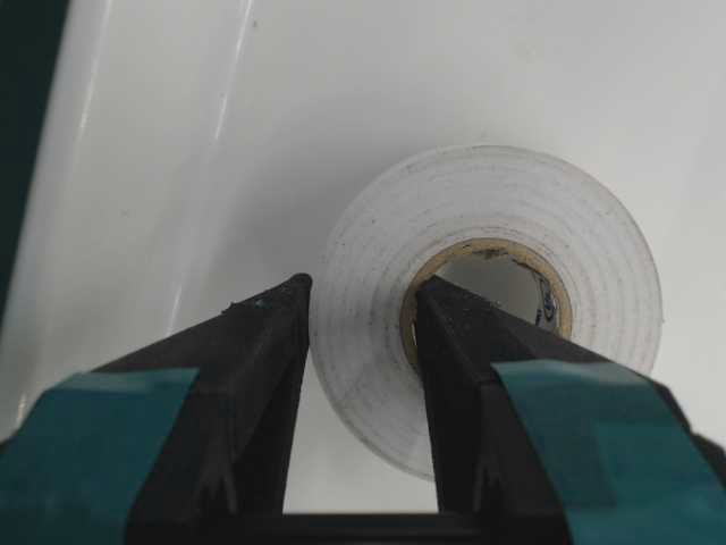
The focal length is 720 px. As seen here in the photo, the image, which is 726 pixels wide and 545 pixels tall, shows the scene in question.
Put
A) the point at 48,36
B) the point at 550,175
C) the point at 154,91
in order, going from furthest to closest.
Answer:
the point at 48,36 > the point at 154,91 > the point at 550,175

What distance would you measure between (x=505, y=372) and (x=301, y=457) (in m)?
0.118

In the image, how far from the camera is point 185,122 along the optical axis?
0.172 m

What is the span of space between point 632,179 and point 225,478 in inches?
5.31

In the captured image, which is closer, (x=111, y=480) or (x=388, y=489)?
(x=111, y=480)

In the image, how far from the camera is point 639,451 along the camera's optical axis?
7.4cm

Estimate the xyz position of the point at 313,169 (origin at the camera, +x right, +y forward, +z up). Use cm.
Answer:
(-1.0, 18.1, 2.4)

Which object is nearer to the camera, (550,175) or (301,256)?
(550,175)

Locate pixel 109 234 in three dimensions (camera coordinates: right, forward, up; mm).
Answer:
(-55, 162, 7)

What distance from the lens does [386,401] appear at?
144 millimetres

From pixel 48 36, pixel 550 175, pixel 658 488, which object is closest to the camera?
pixel 658 488

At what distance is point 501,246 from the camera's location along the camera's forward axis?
13.9cm

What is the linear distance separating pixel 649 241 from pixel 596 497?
126 mm

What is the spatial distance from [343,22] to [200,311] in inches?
3.21

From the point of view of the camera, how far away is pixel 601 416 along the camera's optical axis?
3.12 inches

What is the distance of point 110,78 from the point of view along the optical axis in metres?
0.146

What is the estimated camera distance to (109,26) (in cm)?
14.1

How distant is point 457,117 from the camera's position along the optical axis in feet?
0.582

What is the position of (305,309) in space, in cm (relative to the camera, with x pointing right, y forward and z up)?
(-1.0, 14.7, -0.9)

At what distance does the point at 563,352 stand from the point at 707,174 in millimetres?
98

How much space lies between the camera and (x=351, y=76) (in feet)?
0.581

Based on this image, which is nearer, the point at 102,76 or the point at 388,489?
the point at 102,76

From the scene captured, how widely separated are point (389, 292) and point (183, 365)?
0.174ft
